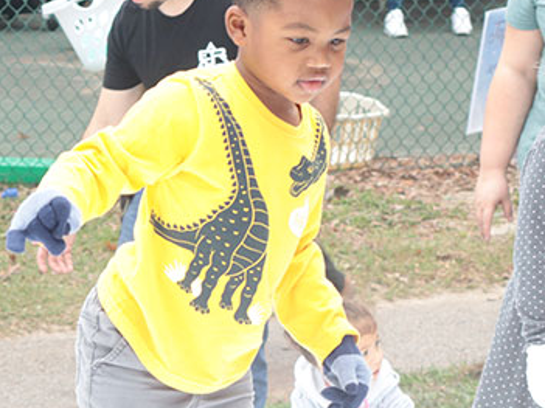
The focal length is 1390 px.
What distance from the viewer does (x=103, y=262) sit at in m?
6.22

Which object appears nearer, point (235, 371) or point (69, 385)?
point (235, 371)

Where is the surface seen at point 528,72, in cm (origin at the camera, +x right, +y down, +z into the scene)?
(74, -38, 404)

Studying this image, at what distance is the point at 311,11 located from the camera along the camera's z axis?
279 centimetres

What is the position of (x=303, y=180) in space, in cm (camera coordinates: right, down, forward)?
(7, -5, 295)

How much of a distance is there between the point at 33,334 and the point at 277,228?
2843 millimetres

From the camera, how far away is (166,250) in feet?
9.43

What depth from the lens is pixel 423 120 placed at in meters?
8.99

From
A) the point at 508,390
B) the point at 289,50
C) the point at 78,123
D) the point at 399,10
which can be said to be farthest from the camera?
the point at 399,10

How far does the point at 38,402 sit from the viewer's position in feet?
16.2

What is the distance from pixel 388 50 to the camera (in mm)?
10689

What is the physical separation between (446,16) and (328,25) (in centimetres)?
939

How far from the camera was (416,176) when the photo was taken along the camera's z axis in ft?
25.5

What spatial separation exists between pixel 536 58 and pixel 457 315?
1.92 m

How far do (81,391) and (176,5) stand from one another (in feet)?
4.12

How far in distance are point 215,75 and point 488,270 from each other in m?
3.63

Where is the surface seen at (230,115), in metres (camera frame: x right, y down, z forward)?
(-0.09, -0.18, 2.82)

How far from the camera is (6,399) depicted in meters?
4.95

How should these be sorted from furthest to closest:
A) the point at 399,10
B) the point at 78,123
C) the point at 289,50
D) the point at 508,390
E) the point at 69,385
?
the point at 399,10 → the point at 78,123 → the point at 69,385 → the point at 508,390 → the point at 289,50

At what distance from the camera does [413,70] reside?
10.0m

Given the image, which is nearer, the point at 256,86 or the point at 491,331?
the point at 256,86

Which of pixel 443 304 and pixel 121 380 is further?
pixel 443 304

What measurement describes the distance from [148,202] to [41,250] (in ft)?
1.55
